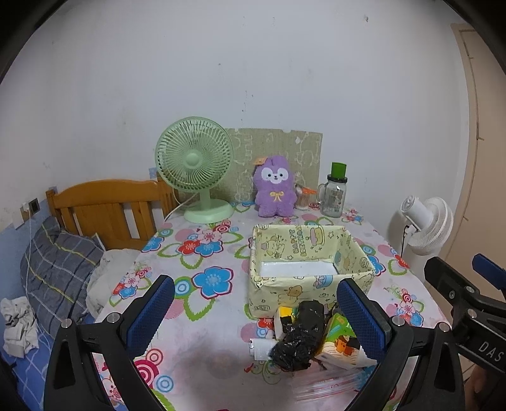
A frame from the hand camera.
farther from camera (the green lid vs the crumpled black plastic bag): green lid
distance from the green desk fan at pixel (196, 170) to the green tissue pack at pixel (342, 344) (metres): 0.488
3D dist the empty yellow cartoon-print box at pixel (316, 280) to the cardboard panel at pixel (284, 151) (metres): 0.551
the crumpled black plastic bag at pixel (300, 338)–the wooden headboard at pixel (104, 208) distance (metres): 0.951
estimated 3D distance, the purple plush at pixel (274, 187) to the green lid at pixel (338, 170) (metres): 0.221
